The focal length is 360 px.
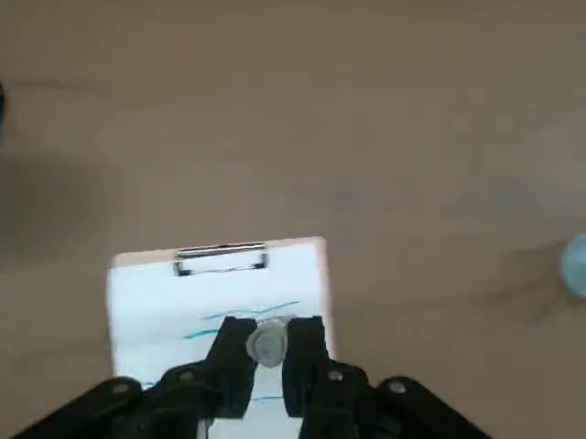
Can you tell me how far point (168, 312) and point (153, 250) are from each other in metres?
0.067

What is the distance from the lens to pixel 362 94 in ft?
1.377

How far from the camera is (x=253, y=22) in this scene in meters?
0.410

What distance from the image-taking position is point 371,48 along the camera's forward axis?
0.427 meters

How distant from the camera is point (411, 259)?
0.410 metres

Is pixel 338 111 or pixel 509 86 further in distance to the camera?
pixel 509 86

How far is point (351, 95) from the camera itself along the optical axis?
0.418 m

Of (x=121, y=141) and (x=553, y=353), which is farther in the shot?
(x=553, y=353)

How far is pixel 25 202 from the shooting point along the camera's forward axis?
1.180 ft

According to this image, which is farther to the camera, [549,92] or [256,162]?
[549,92]

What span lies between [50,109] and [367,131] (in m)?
0.347

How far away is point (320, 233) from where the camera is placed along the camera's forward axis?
15.66 inches

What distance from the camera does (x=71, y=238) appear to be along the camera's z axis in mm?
362

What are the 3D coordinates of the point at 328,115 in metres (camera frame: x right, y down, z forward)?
(0.038, -0.125, 0.412)

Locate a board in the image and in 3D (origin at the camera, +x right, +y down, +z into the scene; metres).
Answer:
(322, 274), at (0.030, 0.057, 0.391)

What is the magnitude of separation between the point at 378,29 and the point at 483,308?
36.0cm

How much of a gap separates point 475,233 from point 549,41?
0.922ft

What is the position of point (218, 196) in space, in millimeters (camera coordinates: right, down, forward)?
(-84, -30, 386)
